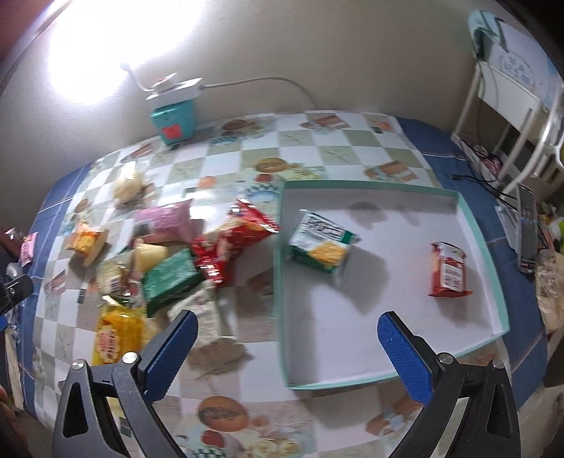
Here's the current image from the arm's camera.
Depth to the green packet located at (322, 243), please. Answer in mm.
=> 219
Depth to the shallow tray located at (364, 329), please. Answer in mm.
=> 200
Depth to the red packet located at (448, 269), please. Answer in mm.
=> 201
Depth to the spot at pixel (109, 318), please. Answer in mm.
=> 167
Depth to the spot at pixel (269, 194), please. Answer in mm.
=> 296
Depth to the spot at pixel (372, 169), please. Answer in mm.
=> 321
